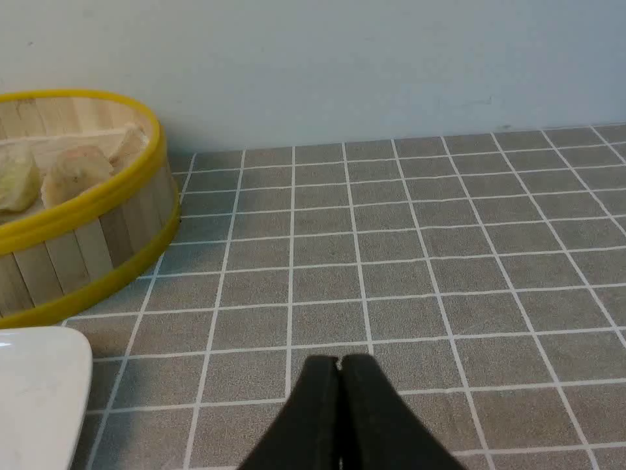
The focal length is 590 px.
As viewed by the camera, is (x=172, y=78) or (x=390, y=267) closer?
(x=390, y=267)

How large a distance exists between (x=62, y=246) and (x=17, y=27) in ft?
0.861

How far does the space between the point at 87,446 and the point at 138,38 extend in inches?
14.30

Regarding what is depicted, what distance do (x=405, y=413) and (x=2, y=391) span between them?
0.301m

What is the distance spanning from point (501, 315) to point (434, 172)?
0.198 m

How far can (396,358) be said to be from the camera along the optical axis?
0.334 metres

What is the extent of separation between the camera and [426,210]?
0.472 m

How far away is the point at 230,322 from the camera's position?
0.369 meters

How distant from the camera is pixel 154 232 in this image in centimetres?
42.8

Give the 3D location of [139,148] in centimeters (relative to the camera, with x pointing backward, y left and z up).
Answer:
(-49.2, 14.3, 7.1)

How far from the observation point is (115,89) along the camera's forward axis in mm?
553

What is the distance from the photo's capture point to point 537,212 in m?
0.459

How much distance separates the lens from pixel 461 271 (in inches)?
15.77

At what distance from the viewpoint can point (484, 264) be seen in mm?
407

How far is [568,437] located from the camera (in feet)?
0.928

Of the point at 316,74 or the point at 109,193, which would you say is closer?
the point at 109,193

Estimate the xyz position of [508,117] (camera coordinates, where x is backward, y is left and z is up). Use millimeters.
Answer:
(-579, -191, 114)

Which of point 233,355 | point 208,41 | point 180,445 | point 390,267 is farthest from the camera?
point 208,41

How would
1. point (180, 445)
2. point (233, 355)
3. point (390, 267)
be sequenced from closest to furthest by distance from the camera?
point (180, 445), point (233, 355), point (390, 267)

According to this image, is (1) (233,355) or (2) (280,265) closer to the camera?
(1) (233,355)

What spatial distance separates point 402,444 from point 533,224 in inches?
15.67

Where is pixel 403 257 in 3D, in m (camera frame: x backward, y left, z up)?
(-0.418, -0.064, -0.016)

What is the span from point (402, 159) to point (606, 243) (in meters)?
0.198
